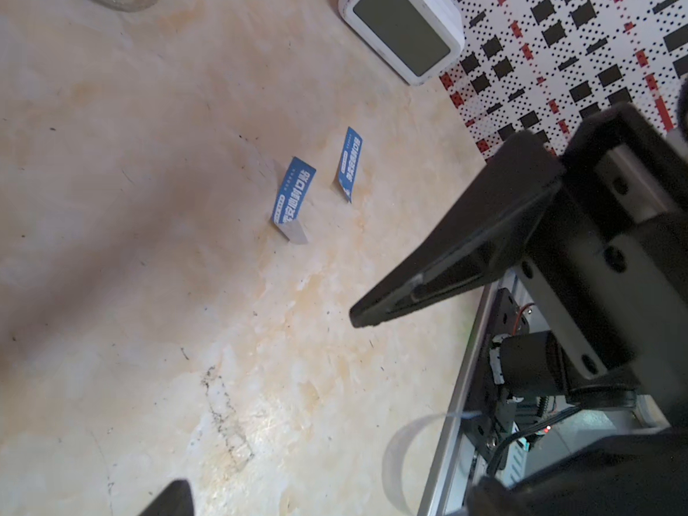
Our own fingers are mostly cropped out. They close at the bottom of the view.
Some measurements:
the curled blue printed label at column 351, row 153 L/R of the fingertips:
right
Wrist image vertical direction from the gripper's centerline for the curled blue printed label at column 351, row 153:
up
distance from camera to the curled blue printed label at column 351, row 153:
36.8 cm
